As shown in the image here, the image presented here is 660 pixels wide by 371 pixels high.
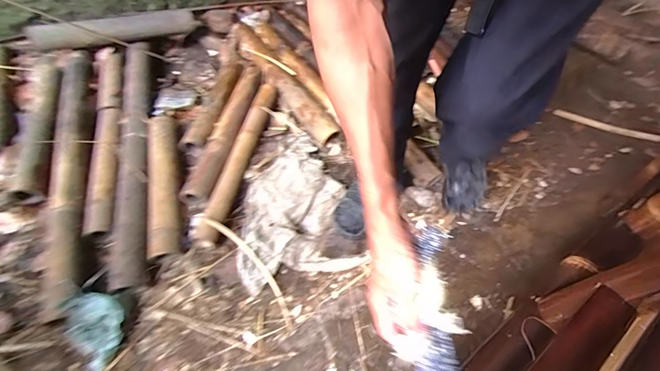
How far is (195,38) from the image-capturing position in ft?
4.23

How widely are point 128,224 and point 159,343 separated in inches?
11.31

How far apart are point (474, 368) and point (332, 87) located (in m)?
0.41

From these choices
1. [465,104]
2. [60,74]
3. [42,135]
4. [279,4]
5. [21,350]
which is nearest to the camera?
[465,104]

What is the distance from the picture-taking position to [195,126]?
1.02 m

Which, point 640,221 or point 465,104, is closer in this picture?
point 465,104

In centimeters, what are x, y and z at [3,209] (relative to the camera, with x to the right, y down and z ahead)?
(-84.1, 6.2, 92.0)

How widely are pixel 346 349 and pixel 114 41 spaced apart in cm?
121.6

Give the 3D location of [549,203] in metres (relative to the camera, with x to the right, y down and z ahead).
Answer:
(0.657, 0.055, 1.070)

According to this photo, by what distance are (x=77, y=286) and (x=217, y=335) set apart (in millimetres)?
321

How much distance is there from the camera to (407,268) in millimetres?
378

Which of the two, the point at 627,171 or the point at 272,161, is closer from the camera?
the point at 272,161

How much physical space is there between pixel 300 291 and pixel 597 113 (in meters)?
1.33

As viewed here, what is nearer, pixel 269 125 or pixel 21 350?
pixel 21 350

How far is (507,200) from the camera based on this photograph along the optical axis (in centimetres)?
105.4

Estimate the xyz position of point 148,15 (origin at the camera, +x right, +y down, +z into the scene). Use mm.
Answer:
(-624, -584, 1230)

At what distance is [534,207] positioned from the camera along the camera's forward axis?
3.480 feet

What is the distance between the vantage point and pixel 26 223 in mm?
881

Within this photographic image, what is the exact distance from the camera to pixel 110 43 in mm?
1212

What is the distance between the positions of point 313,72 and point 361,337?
847 millimetres

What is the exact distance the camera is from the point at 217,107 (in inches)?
42.61

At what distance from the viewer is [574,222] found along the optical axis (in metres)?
1.01

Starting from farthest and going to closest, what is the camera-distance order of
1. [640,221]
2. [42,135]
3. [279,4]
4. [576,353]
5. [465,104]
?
[279,4], [42,135], [640,221], [465,104], [576,353]
